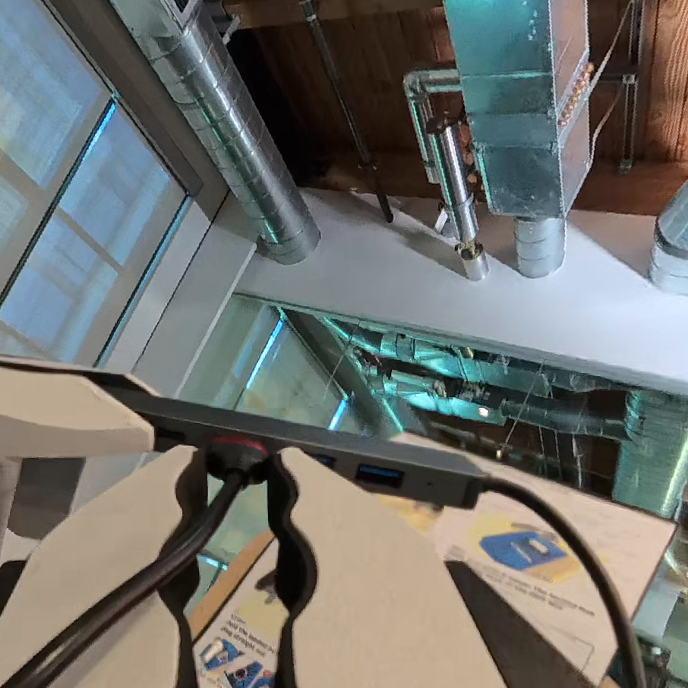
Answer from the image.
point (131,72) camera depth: 340cm
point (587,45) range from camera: 249cm
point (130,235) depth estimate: 368cm
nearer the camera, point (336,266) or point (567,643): point (567,643)
